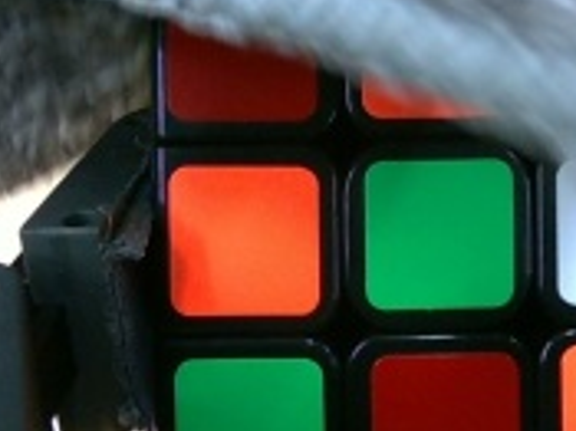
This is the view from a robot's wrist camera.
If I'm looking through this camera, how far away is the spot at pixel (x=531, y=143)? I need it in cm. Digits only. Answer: 7.5
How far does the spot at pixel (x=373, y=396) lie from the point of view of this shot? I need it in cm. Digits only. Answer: 7.9
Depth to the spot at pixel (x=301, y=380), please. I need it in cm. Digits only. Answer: 8.0
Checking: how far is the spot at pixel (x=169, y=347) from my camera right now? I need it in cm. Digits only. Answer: 8.2
